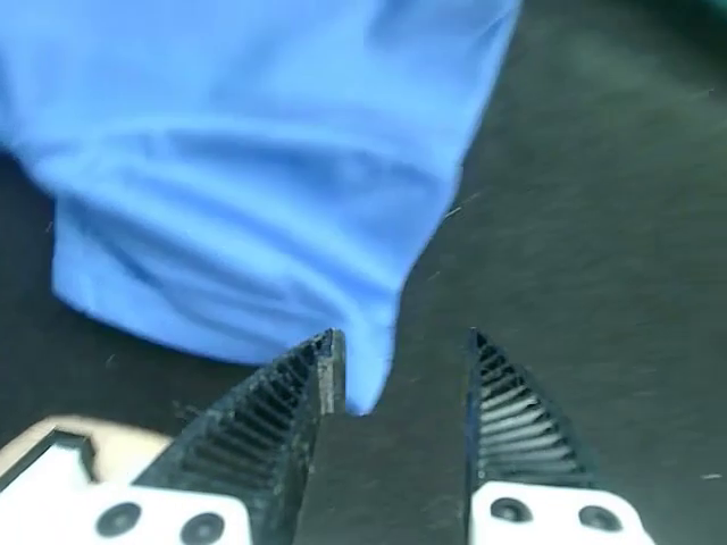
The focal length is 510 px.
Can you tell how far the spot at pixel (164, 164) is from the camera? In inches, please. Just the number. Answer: 6.7
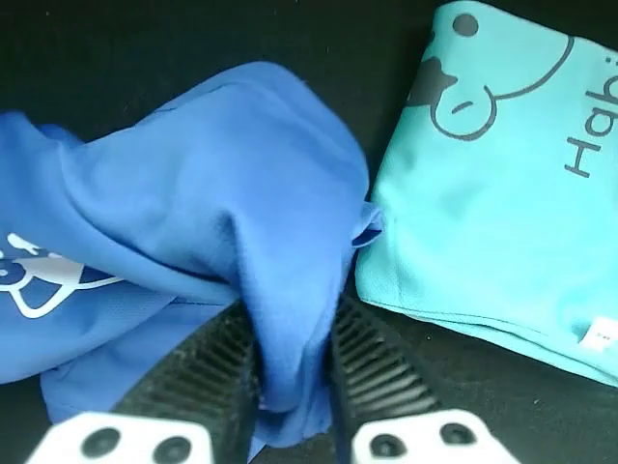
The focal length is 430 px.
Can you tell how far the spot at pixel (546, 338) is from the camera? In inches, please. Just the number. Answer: 7.8
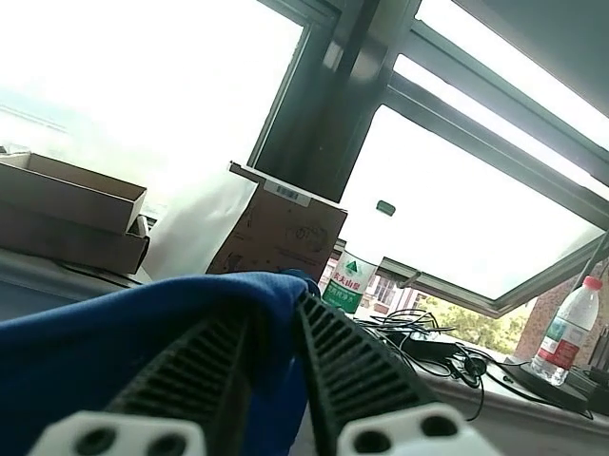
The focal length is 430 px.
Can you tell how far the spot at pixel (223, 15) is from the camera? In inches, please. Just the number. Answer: 27.3
